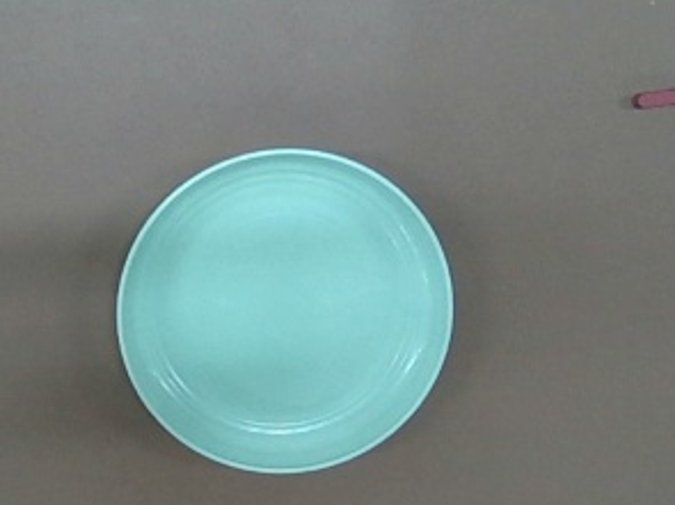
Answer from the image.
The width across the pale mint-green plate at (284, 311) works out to 7.7in.
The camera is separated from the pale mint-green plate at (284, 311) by 21.2in.
